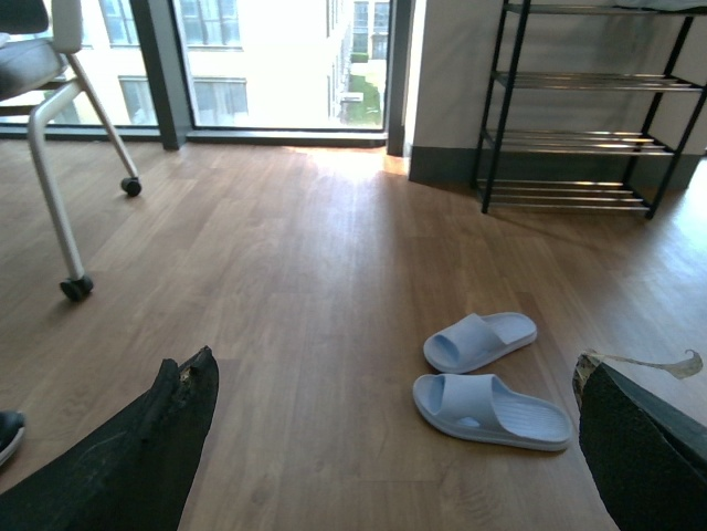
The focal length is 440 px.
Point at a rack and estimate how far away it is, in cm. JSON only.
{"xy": [630, 144], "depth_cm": 131.8}
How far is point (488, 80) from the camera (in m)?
1.26
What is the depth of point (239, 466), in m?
0.61
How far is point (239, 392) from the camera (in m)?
0.72
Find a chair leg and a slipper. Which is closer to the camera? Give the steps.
Chair leg: at (130, 183), depth ≈ 133.4 cm
Slipper: at (472, 408), depth ≈ 64.8 cm
Comparison: 64.8 < 133.4
Closer to the camera: slipper
